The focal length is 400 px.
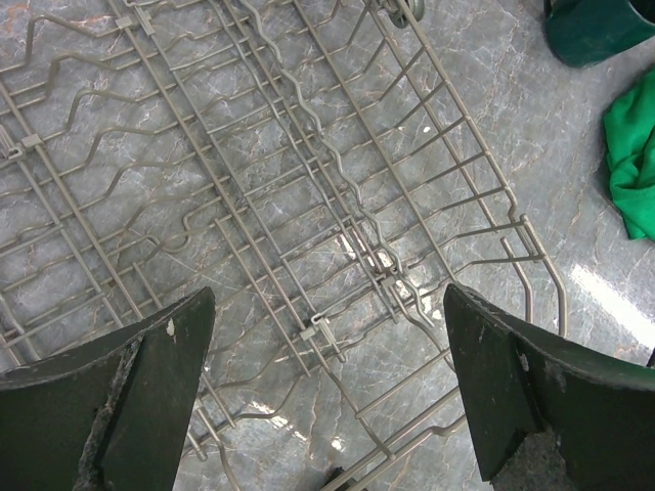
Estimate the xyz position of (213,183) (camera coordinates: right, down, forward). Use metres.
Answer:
(-0.099, -0.052, 0.330)

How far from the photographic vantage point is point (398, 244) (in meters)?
0.369

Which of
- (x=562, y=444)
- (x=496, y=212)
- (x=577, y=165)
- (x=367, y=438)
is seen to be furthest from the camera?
(x=577, y=165)

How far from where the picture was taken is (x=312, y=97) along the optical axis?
35.7 cm

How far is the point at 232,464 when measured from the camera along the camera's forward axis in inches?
12.50

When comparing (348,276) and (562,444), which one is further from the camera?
(348,276)

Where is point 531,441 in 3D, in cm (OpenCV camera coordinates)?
(4.3, 4.2, 8.6)

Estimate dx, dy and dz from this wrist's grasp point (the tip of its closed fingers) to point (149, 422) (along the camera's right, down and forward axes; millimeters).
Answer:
(-43, 25, -52)

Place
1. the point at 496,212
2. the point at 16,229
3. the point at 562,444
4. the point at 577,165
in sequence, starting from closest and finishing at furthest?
the point at 562,444 → the point at 16,229 → the point at 496,212 → the point at 577,165

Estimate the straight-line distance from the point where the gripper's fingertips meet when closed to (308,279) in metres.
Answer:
0.197

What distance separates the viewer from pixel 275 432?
32.8 centimetres

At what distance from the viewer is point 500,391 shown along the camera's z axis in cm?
10.1

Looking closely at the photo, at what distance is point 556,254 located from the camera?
414 mm

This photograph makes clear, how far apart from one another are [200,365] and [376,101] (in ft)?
1.011

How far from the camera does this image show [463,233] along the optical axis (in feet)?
1.266

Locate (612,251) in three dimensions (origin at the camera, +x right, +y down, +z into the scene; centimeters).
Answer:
(30.5, 0.5, 43.3)

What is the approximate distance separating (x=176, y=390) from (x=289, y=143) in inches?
10.68

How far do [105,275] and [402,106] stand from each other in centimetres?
29.7

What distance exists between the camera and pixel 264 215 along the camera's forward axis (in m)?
0.340

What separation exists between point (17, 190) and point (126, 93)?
109 mm

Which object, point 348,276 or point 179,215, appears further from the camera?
point 348,276

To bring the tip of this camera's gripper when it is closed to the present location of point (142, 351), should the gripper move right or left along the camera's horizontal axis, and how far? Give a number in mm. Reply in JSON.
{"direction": "left", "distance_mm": 43}

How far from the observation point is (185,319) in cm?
12.0

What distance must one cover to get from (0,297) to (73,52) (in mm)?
194

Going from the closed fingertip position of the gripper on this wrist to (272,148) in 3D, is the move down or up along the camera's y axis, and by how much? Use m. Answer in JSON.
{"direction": "up", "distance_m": 0.103}

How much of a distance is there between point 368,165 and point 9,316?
1.000 ft

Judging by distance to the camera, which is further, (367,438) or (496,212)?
(496,212)
